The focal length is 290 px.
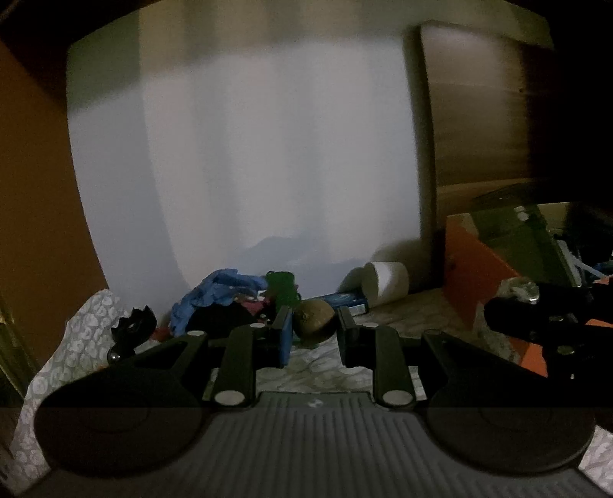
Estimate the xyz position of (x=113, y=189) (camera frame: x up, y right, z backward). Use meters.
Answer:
(0.080, -0.243, -0.278)

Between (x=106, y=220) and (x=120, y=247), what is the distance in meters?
0.040

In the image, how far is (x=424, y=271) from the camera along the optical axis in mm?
368

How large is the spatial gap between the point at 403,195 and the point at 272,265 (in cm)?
17.8

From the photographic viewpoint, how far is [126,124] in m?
0.254

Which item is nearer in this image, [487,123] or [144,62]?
[144,62]

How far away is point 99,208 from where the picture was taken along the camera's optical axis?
283 millimetres

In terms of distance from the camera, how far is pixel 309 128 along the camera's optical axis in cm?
28.9

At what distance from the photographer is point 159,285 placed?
0.332 m

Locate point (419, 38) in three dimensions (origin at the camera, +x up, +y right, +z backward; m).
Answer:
(0.263, 0.127, -0.256)

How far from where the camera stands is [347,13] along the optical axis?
0.239 meters

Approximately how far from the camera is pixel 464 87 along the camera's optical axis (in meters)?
0.271

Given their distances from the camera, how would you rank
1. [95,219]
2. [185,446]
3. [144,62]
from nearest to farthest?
1. [185,446]
2. [144,62]
3. [95,219]

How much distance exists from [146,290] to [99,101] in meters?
0.255

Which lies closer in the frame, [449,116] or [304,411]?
[304,411]

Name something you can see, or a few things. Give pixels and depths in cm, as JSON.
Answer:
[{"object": "brown kiwi", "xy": [314, 320], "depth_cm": 12.9}, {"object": "patterned tablecloth", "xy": [325, 372], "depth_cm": 25.1}, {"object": "blue glove", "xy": [213, 294], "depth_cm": 27.0}, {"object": "white roll", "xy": [386, 280], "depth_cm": 31.3}, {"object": "orange box", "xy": [474, 275], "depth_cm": 25.0}]

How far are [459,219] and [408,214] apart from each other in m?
0.068

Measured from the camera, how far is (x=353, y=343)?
0.103 metres
